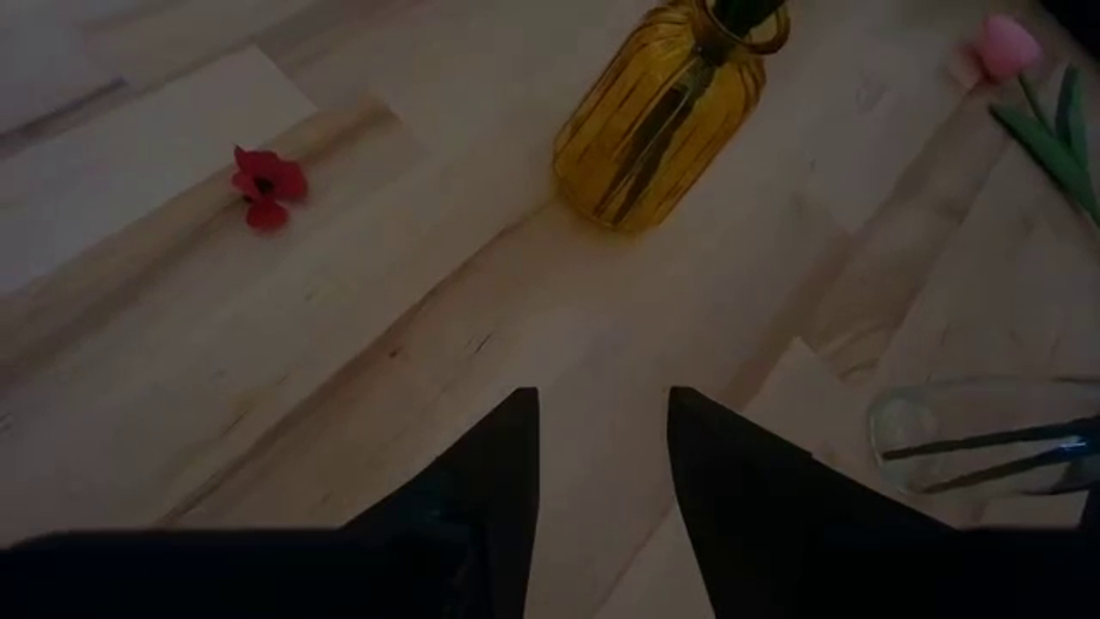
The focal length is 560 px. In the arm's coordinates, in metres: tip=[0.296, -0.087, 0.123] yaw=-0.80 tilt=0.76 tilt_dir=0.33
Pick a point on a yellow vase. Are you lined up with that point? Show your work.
Yellow vase: pixel (662, 112)
Going straight down, the gripper lands at: (461, 457)
Error right in the picture ≈ 0.055 m
Error up in the picture ≈ 0.124 m
Picture right, in the arm's axes = (cos(yaw), sin(yaw)) = (cos(-0.80), sin(-0.80)) = (0.697, -0.717)
Picture up, in the arm's axes = (-sin(yaw), cos(yaw)) = (0.717, 0.697)
Move = error right × picture right + error up × picture up = 0.055 × (0.697, -0.717) + 0.124 × (0.717, 0.697) = (0.127, 0.047) m
Goal = tip + move = (0.296, -0.087) + (0.127, 0.047) = (0.423, -0.040) m
Length of the move = √(0.127² + 0.047²) = 0.135 m
Lined up (within 0.02 m)? 0.135 ≥ 0.02, so no
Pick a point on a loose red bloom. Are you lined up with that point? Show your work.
Loose red bloom: pixel (260, 177)
Going straight down, the gripper lands at: (461, 457)
Error right in the picture ≈ -0.089 m
Error up in the picture ≈ 0.108 m
Picture right, in the arm's axes = (cos(yaw), sin(yaw)) = (cos(-0.80), sin(-0.80)) = (0.697, -0.717)
Picture up, in the arm's axes = (-sin(yaw), cos(yaw)) = (0.717, 0.697)
Move = error right × picture right + error up × picture up = -0.089 × (0.697, -0.717) + 0.108 × (0.717, 0.697) = (0.015, 0.139) m
Goal = tip + move = (0.296, -0.087) + (0.015, 0.139) = (0.311, 0.052) m
Length of the move = √(0.015² + 0.139²) = 0.140 m
Lined up (within 0.02 m)? 0.140 ≥ 0.02, so no
